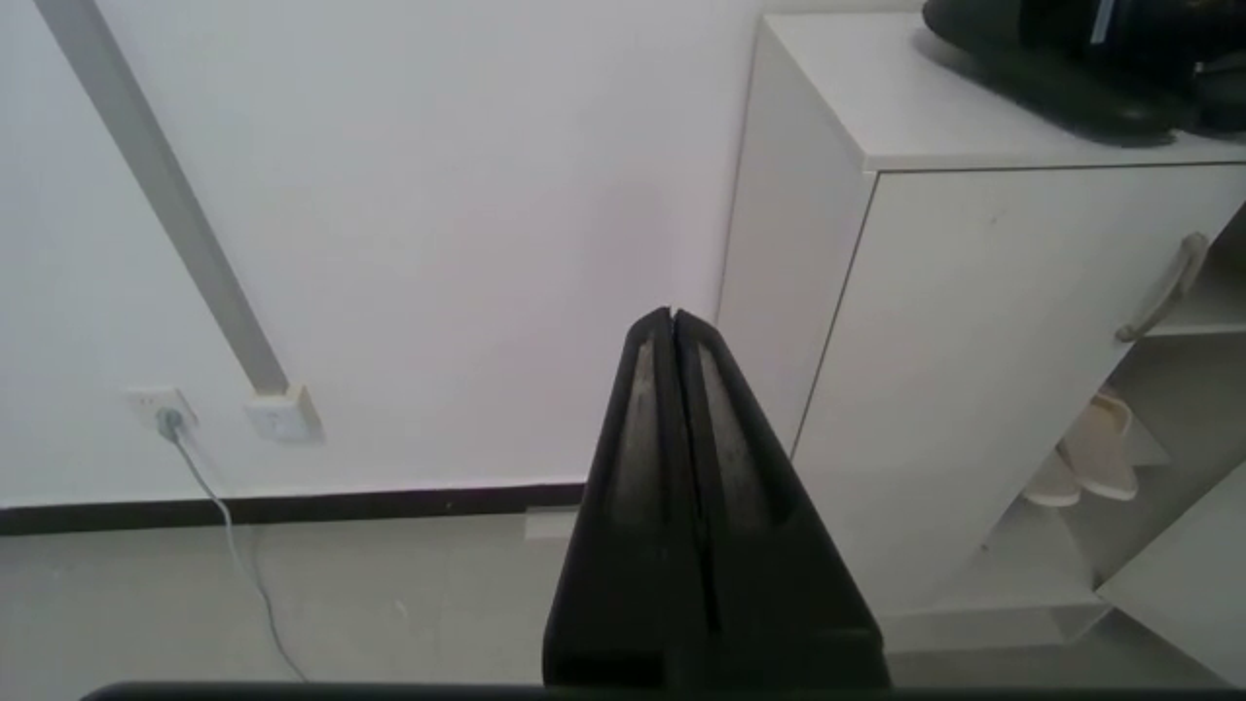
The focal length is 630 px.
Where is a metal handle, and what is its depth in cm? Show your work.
Pixel: (1196, 244)
Endpoints: (1131, 341), (1206, 237)
Span in pixels = √((1206 − 1131)² + (341 − 237)²) = 128 px
True span ≈ 9.7 cm
Distance = focal length × true span / span in pixels = 630 × 9.7 / 128 = 47.7 cm
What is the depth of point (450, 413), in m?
0.945
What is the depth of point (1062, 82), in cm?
40.8
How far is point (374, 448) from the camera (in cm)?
98.6
